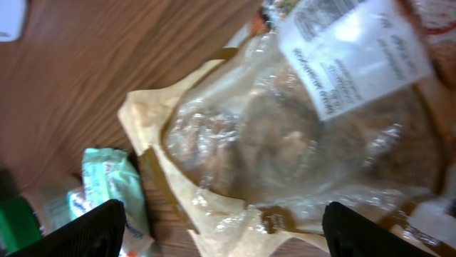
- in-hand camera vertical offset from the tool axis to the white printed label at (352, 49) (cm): up: 6.0
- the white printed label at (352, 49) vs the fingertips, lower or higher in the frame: higher
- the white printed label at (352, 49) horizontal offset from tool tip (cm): right: 5.5
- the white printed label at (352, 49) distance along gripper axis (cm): 3.4
